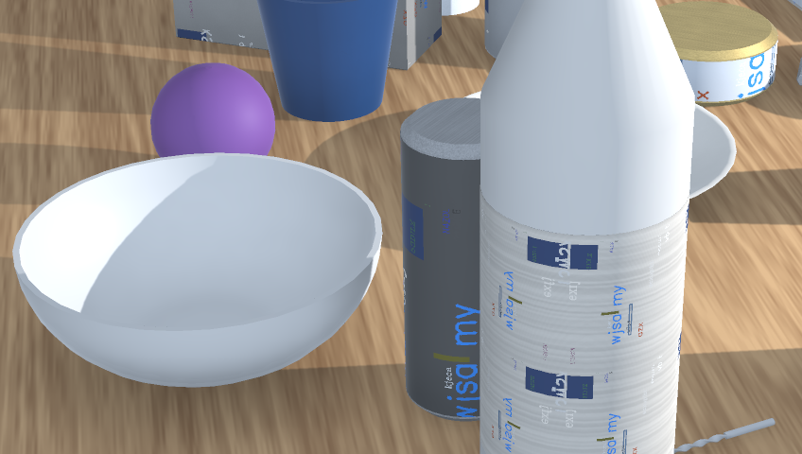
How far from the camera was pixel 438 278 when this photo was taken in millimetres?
784

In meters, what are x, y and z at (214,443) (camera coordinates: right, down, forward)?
(-0.080, 0.093, 0.809)

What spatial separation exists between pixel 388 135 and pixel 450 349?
0.965 feet

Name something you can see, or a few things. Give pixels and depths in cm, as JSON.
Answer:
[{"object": "can", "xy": [723, 50], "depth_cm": 108.1}]

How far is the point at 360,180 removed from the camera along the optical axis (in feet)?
3.36

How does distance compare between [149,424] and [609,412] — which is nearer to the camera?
[609,412]

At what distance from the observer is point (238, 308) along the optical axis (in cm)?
89.9

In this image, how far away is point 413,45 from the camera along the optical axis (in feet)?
3.79

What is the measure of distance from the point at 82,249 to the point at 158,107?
0.12m

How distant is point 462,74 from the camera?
3.758 ft

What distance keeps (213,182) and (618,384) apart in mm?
310

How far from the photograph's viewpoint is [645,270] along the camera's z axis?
66.7cm

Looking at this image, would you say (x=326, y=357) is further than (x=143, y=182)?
No

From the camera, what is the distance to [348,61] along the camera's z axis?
3.500ft

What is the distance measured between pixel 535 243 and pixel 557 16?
0.266ft

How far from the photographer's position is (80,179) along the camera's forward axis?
1.03 meters

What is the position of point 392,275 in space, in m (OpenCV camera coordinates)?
(-0.004, 0.024, 0.932)

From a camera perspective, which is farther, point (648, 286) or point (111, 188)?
point (111, 188)
